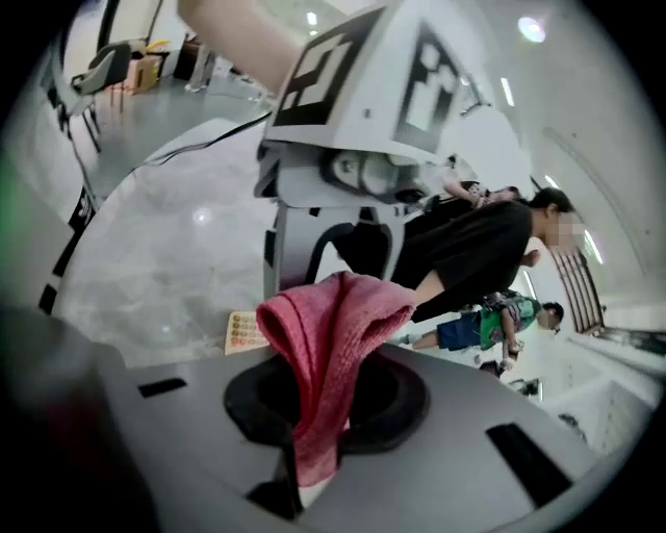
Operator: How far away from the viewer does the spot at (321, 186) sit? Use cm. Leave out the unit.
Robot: 8
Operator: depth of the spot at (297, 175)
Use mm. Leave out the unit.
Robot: 69
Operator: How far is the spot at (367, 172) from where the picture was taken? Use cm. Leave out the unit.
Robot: 7
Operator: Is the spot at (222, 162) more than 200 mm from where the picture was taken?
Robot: Yes
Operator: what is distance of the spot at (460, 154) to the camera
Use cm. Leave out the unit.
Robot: 247
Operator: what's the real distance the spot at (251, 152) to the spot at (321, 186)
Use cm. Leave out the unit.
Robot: 48
